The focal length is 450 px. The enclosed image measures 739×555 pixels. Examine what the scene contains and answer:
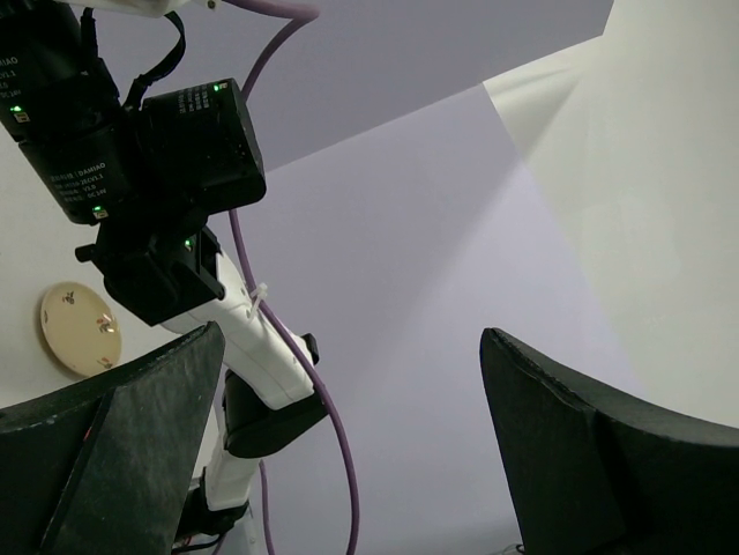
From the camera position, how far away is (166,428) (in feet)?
0.360

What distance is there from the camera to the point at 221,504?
2.040ft

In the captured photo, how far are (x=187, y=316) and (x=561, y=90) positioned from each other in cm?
116.7

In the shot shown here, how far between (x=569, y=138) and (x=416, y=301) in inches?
22.40

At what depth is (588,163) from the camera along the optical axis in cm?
109.3

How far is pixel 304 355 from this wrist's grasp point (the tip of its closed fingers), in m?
0.312

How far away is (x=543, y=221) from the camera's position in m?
1.050

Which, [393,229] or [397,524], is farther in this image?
[393,229]

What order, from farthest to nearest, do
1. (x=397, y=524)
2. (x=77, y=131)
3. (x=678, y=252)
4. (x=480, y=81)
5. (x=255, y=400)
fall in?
(x=480, y=81)
(x=678, y=252)
(x=397, y=524)
(x=255, y=400)
(x=77, y=131)

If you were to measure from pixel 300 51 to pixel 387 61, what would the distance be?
206 mm

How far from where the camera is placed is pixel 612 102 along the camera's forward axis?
1.133 metres

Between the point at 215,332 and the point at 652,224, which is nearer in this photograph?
the point at 215,332

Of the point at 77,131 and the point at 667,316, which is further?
the point at 667,316

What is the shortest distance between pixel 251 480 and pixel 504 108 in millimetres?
1052

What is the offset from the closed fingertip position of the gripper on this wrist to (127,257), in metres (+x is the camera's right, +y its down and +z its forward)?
(-0.143, -0.032, 0.129)

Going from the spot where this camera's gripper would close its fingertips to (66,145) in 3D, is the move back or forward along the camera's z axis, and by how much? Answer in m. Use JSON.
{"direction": "forward", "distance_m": 0.091}

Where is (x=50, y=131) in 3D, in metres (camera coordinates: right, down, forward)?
(-0.168, -0.079, 0.236)

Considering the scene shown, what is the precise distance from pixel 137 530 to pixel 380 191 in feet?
3.556

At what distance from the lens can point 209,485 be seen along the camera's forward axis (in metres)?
0.612

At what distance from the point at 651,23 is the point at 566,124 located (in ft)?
1.257

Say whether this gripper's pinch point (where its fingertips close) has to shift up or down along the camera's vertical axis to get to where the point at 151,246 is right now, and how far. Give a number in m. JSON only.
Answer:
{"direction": "up", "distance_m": 0.039}

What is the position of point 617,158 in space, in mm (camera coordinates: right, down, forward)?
(604, -294, 1085)

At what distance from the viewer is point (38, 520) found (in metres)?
0.069

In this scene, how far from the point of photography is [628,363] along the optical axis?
926 mm

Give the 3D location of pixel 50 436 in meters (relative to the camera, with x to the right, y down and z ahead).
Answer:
(-0.050, 0.025, 0.071)

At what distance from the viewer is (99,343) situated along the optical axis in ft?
2.328

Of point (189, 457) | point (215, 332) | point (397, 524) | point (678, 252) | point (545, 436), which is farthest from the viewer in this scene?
point (678, 252)
